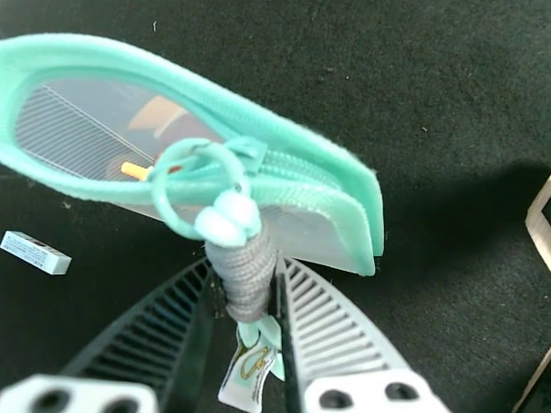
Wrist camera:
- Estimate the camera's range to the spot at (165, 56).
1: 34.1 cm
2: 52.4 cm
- 1
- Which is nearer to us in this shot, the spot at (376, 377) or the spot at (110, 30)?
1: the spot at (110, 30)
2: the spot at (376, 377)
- 2
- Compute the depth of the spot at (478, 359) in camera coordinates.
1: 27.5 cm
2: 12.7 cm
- 1
